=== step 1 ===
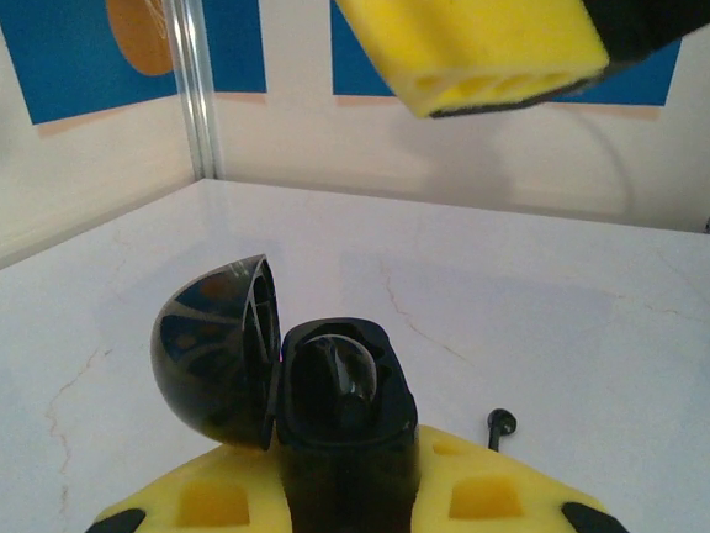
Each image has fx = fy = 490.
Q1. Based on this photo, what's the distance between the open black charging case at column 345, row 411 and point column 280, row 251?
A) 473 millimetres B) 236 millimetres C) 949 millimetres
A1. A)

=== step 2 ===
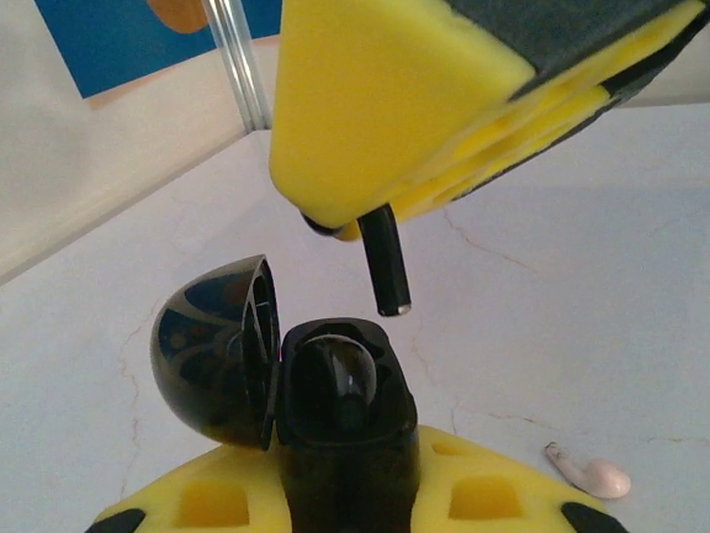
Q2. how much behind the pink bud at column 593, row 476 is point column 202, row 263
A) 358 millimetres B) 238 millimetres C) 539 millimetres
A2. B)

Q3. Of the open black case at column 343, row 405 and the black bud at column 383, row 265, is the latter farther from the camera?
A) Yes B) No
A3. A)

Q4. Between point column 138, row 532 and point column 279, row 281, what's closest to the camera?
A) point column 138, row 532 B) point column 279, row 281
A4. A)

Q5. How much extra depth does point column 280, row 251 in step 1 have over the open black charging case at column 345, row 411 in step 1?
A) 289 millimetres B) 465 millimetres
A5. B)

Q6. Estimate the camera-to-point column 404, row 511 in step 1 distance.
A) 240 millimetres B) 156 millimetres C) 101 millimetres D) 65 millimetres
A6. D)

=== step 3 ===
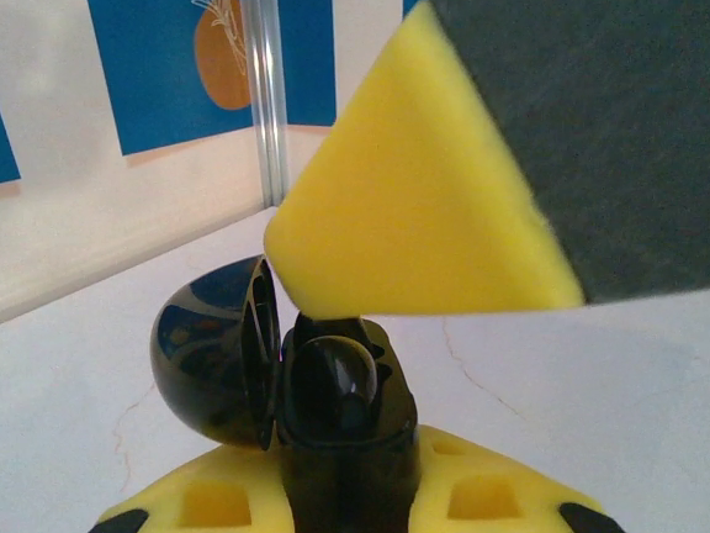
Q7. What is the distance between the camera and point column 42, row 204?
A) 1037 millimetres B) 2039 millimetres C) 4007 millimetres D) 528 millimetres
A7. D)

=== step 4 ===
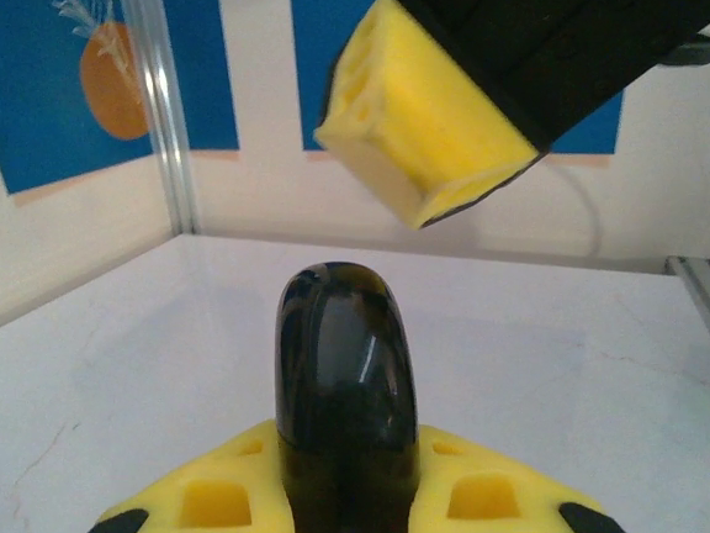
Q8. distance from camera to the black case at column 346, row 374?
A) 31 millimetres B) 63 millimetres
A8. B)

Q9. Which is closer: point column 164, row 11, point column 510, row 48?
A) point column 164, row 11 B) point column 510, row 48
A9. B)

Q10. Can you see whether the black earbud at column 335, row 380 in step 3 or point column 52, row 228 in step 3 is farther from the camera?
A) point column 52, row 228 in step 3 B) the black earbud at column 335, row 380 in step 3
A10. A)

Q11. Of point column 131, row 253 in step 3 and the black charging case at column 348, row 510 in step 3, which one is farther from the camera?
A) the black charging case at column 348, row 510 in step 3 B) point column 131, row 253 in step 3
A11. B)

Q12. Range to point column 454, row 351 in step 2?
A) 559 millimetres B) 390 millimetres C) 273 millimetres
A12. C)

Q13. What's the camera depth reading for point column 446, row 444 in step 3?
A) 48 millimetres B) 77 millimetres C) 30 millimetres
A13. B)

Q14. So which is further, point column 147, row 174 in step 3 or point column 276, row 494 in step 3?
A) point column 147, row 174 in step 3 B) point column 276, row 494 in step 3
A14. A)

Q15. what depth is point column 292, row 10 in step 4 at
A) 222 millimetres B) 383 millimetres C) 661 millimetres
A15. C)

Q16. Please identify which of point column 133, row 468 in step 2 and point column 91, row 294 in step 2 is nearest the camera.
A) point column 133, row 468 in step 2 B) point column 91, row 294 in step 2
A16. A)

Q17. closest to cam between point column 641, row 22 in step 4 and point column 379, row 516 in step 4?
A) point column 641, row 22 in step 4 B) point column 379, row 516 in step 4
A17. B)

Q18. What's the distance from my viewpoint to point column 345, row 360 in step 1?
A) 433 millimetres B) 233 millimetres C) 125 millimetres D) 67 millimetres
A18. D)

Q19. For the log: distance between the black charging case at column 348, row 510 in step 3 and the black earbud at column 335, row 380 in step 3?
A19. 17 millimetres

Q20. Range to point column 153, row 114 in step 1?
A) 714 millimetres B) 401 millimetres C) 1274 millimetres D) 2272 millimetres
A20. A)

